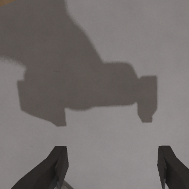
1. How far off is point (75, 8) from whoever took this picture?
22.0 centimetres
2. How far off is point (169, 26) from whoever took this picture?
21.4 centimetres
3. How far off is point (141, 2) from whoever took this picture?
21.3 centimetres
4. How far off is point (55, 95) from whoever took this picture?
24.0 centimetres
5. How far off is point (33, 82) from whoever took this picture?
23.9 centimetres
